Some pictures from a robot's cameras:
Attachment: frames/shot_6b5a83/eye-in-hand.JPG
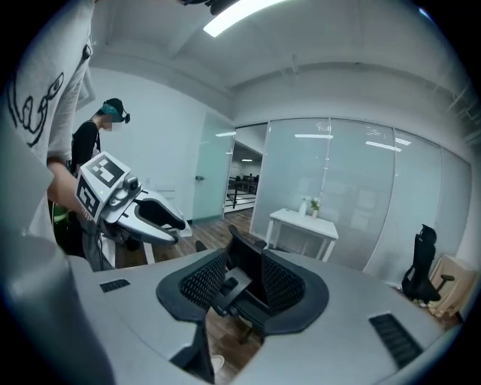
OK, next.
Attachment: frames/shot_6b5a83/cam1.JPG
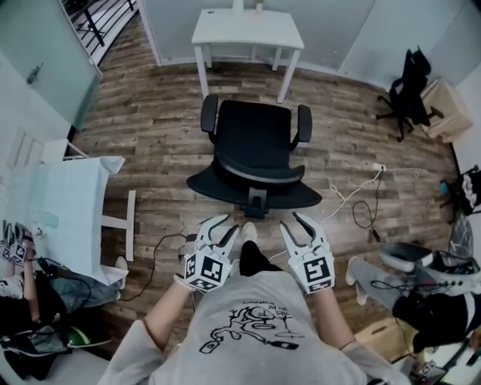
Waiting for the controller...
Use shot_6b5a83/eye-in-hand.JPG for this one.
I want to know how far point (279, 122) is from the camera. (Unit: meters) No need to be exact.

Roughly 1.8 meters

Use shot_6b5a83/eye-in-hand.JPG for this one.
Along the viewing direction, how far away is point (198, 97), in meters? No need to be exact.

Roughly 1.6 meters

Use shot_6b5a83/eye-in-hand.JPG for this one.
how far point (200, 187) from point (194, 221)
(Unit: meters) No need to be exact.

Roughly 0.7 meters

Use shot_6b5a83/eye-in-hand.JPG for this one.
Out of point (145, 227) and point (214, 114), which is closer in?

Point (145, 227)

